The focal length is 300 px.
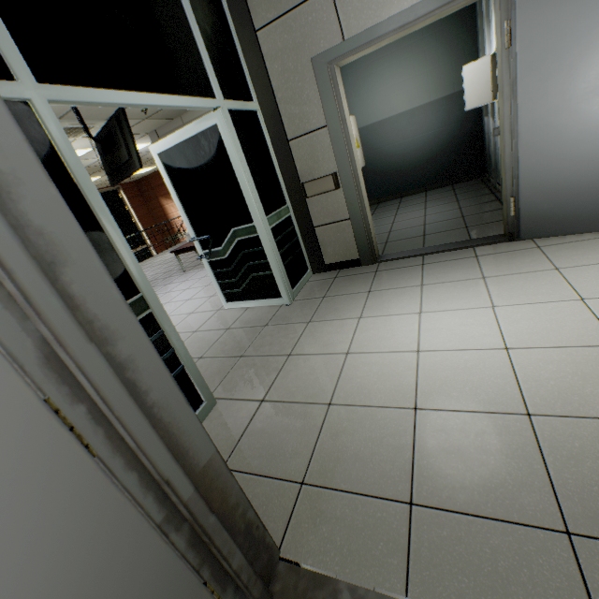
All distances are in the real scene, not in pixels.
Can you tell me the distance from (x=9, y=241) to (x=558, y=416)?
6.51 feet

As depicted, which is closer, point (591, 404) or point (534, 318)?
point (591, 404)

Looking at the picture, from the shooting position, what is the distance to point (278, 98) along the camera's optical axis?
317 centimetres

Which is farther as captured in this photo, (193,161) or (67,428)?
(193,161)

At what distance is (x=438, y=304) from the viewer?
2455mm

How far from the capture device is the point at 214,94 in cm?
263

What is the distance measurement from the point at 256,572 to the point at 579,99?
360cm

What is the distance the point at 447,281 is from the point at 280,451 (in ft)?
6.84

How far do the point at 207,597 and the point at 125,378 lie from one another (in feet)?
2.08

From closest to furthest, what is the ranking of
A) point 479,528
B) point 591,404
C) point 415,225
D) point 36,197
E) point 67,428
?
point 67,428, point 36,197, point 479,528, point 591,404, point 415,225

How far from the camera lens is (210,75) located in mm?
2570

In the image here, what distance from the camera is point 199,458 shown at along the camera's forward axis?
2.98 feet

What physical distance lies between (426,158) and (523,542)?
660cm

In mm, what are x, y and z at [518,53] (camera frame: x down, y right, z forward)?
(-1916, 1705, 2336)

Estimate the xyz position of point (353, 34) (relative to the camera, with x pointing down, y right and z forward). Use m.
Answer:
(-2.39, 0.49, 2.70)

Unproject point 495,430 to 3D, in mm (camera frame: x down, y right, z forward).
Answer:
(609, 908, 1387)

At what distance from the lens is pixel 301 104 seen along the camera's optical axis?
3.12 m

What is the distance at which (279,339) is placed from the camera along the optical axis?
109 inches

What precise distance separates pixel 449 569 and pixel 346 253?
3123 millimetres

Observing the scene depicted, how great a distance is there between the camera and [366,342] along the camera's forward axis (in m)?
2.31

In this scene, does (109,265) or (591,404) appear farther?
(109,265)

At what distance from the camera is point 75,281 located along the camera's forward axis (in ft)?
2.16

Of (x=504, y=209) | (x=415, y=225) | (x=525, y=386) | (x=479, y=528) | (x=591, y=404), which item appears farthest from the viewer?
(x=415, y=225)
